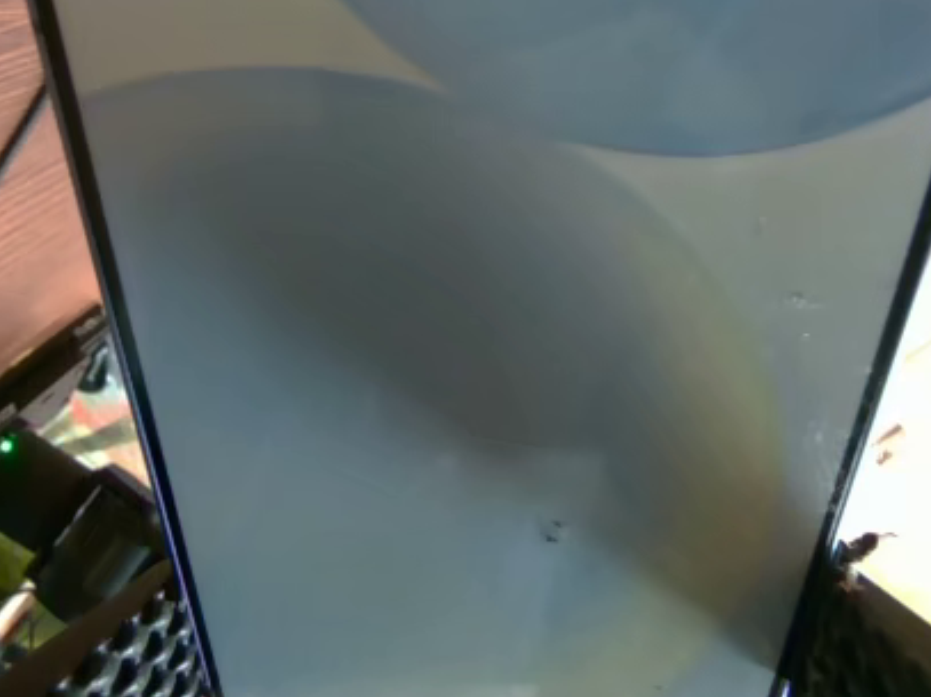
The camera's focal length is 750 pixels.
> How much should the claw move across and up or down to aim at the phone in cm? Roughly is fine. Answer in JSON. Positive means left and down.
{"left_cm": -1, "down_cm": -6}
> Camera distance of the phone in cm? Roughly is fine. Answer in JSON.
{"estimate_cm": 6}
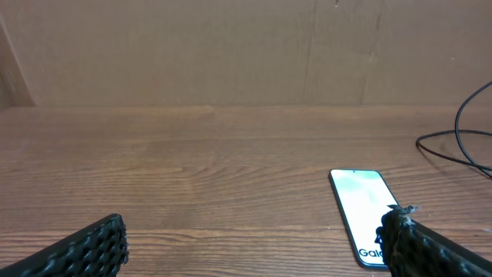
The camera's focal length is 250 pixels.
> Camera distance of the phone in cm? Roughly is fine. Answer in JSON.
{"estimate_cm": 33}
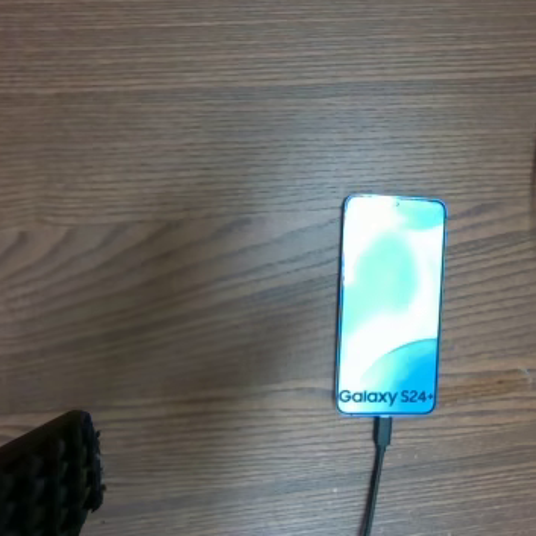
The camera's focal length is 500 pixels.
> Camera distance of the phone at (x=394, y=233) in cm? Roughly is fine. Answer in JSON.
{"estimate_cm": 35}
